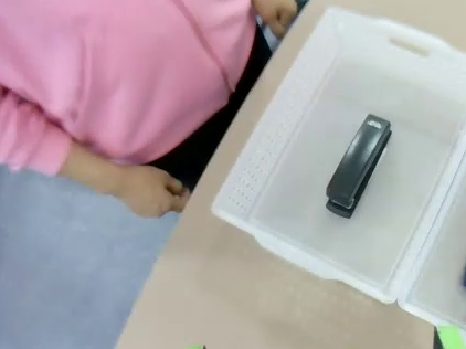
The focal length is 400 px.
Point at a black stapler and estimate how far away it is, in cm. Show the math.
Pixel: (355, 169)
Endpoints: (333, 213), (379, 118)
Span in pixels = √((379 - 333)² + (213 - 118)²) = 106 px
Actual span ≈ 12.1 cm
Depth = focal length × actual span / span in pixels = 400 × 12.1 / 106 = 45.7 cm
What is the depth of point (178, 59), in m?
0.493
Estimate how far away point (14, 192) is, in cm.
178.9
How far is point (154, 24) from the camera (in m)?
0.431
